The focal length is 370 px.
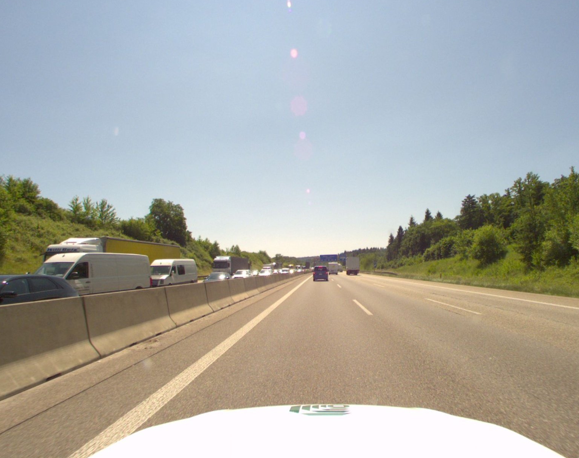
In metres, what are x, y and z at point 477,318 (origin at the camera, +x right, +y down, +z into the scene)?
(5.48, 2.56, 10.12)

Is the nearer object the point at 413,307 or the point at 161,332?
the point at 161,332

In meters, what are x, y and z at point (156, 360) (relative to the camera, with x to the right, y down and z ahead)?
(-2.22, 2.22, 6.19)

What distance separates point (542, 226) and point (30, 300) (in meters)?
34.2

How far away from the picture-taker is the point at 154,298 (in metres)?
9.52

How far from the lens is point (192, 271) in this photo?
3201 centimetres

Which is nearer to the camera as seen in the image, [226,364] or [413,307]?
[226,364]

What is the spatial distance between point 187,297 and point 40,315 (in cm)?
615

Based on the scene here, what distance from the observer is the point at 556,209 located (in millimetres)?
26513

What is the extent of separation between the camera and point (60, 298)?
620 centimetres

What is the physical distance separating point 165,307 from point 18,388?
204 inches

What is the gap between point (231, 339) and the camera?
26.0 feet

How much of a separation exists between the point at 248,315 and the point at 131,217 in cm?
6884

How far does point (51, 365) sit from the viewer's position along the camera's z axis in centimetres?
557

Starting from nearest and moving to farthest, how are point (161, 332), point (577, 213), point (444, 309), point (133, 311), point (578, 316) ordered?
point (133, 311), point (161, 332), point (578, 316), point (444, 309), point (577, 213)

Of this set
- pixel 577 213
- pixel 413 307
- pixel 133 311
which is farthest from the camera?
pixel 577 213

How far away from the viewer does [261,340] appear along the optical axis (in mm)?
7699

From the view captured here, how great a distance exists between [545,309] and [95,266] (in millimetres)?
18499

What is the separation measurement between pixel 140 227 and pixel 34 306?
7152 cm

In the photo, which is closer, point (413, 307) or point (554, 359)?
point (554, 359)

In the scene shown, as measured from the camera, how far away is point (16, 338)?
5.23 m

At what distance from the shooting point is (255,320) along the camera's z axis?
35.4 ft

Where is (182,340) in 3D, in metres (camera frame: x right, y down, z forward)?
(-2.34, 2.43, 8.05)
